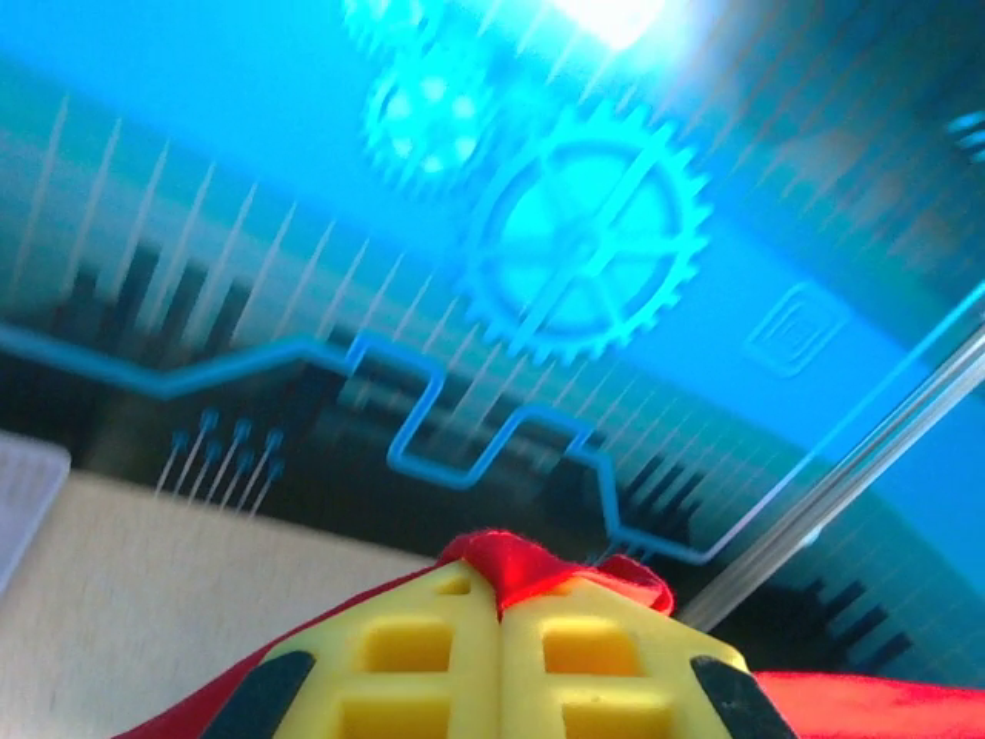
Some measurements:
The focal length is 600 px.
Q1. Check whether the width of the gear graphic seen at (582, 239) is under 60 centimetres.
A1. Yes.

